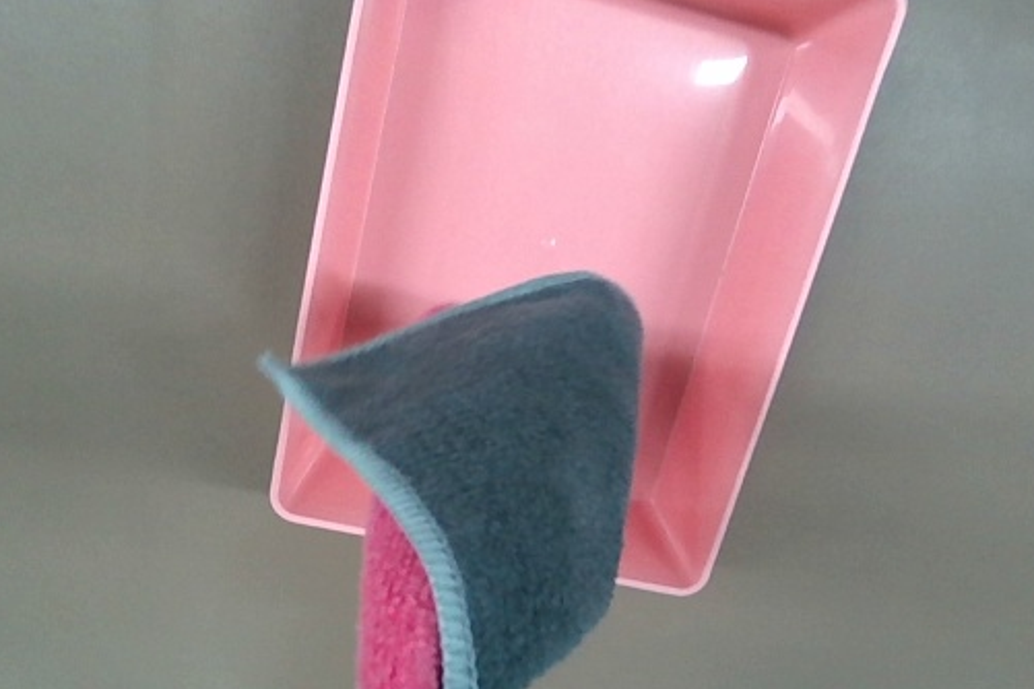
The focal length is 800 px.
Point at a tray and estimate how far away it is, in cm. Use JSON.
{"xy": [616, 89], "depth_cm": 44.9}
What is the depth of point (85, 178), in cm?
45.0
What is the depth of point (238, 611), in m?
0.536
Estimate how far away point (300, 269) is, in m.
0.472
